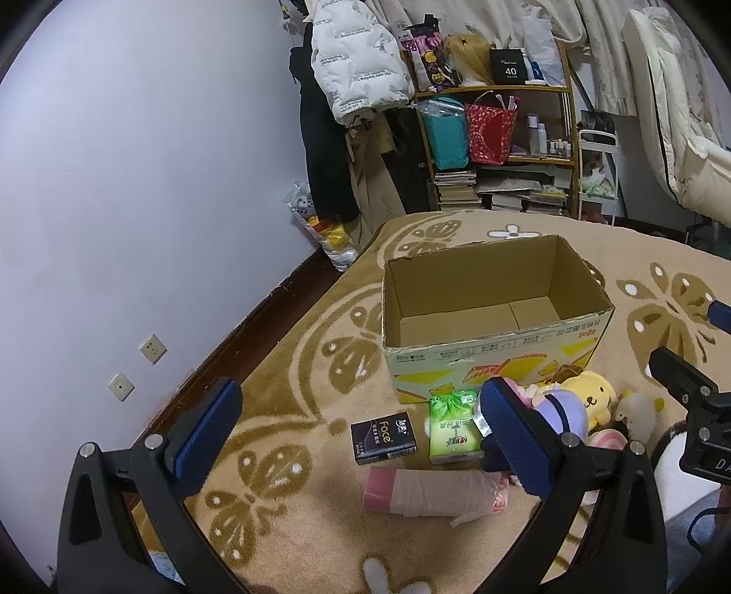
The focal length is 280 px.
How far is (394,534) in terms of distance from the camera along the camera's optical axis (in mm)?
199

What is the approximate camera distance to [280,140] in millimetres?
1152

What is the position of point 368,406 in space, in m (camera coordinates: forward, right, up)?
(0.328, 0.007, -0.132)

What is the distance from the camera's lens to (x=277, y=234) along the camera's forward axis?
1264 mm

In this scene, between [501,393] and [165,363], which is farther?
[165,363]

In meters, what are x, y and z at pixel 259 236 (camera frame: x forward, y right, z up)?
(1.185, -0.460, 0.280)

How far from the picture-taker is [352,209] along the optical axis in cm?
123.6

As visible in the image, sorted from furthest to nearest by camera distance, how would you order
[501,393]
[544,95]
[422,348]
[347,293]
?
[544,95]
[347,293]
[422,348]
[501,393]

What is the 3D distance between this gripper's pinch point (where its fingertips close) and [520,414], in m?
0.07

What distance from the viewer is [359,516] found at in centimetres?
22.2

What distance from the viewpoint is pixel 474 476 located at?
211mm

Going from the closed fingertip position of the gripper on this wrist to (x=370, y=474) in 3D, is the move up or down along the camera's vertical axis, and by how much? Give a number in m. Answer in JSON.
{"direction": "down", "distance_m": 0.137}

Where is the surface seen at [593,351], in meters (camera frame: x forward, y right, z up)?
(0.243, 0.271, -0.062)

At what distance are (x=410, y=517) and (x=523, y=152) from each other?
1.36 m

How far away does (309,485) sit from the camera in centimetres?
25.8

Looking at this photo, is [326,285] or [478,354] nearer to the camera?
[478,354]

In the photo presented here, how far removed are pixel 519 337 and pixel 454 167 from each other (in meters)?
1.10

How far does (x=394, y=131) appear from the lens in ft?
3.85

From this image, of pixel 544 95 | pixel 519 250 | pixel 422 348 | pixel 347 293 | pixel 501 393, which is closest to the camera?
pixel 501 393

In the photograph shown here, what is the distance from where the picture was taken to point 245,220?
3.660ft

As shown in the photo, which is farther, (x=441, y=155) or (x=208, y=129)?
(x=441, y=155)

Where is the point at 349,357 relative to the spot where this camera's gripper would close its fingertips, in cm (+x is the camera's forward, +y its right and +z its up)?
(27.8, -1.8, -5.3)

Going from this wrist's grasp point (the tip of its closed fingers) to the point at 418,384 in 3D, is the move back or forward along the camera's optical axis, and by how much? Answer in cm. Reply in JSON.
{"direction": "forward", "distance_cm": 15.5}

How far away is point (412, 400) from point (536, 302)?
0.24m

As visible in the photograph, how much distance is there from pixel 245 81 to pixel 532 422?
144.9cm

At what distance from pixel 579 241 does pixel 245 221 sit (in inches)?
46.60

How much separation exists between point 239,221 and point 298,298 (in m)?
0.50
